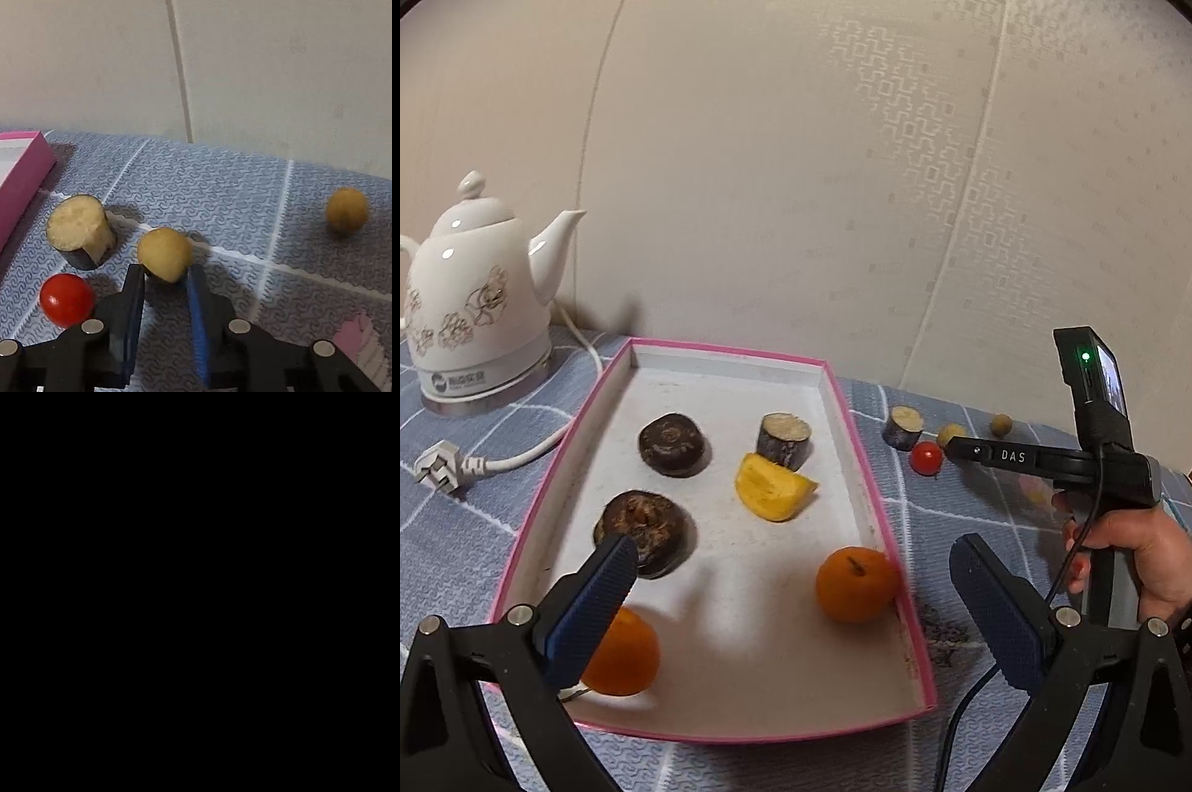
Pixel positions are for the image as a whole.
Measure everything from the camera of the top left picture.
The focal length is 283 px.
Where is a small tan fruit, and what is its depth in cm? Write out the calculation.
Location: (165, 254)
Edges: (141, 236), (188, 268)
Size in the image = sqrt((188 - 141)**2 + (268 - 236)**2) = 57 px
Actual size ~ 2.5 cm
Depth = focal length * actual size / size in the image = 283 * 2.5 / 57 = 12.4 cm
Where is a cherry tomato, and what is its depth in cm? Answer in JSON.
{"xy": [67, 299], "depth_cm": 11.3}
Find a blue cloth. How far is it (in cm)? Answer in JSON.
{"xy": [262, 198], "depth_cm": 15.8}
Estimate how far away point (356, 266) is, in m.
0.118
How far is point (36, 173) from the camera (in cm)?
19.2
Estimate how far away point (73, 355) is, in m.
0.065
